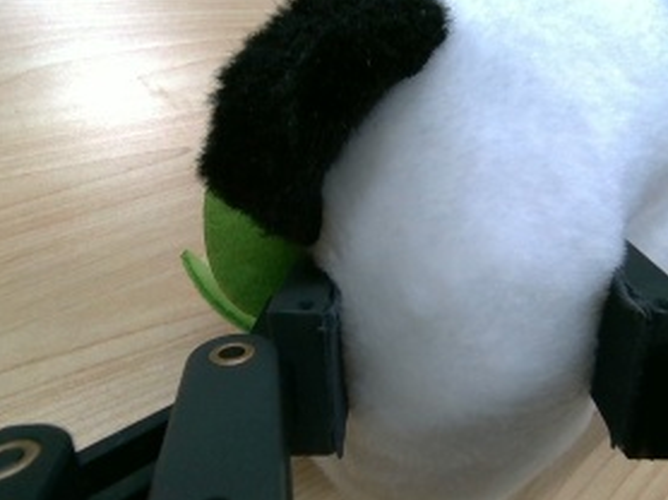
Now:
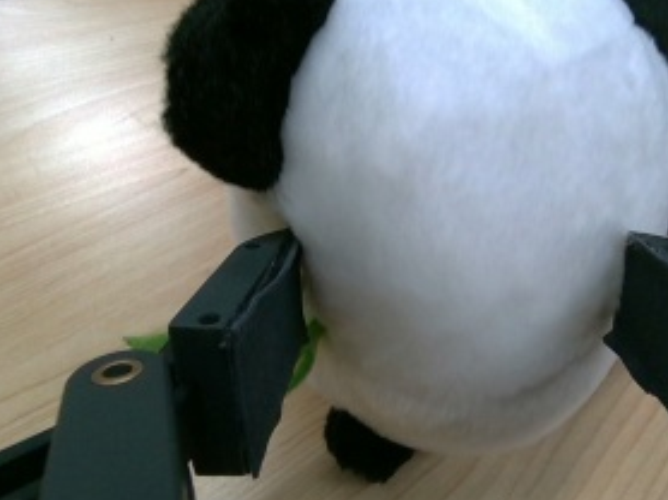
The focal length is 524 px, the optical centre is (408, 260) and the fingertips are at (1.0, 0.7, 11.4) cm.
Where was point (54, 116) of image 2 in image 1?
[52, 65]
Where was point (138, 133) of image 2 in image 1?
[143, 100]
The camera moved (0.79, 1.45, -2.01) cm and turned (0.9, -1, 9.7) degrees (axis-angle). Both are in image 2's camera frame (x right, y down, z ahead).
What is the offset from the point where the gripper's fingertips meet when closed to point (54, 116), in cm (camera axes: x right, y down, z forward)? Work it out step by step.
Same point in image 1: (52, 65)
Lens distortion: small
Corrected for the turn = (52, 65) rotated by (-0.9, 1, -9.7) degrees = (40, 137)
Disparity in y = 137 − 116 = 21 px
Pixels from centre = 137 − 260 = -123 px
Depth = (focal length × move down − pixels from centre × move ahead) / disparity = (524 × 1.45 − (-123) × (-2.01)) / 21 = (759.8 − 247.23) / 21 = 512.57 / 21 = 24.4 cm
Right of the camera ≈ -16.7 cm
Down from the camera ≈ -6.8 cm
From the fingertips = (right, down, depth) − fingertips = (-16.7, -6.8, 24.4) − (1.0, 0.7, 11.4) = (-17.7, -7.5, 13.0) cm
If I closed now, would that point be between the fingertips? no
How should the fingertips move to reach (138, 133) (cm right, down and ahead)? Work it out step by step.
Same point in image 1: (143, 100)
Lens distortion: small
Corrected for the turn = (143, 100) rotated by (-0.9, 1, -9.7) degrees = (133, 156)
Disparity in y = 156 − 133 = 23 px
Pixels from centre = 156 − 260 = -104 px
Depth = (focal length × move down − pixels from centre × move ahead) / disparity = (524 × 1.45 − (-104) × (-2.01)) / 23 = (759.8 − 209.04) / 23 = 550.76 / 23 = 23.9 cm
Right of the camera ≈ -12.4 cm
Down from the camera ≈ -5.9 cm
From the fingertips = (right, down, depth) − fingertips = (-12.4, -5.9, 23.9) − (1.0, 0.7, 11.4) = (-13.4, -6.6, 12.5) cm
If I closed now, would that point be between the fingertips? no
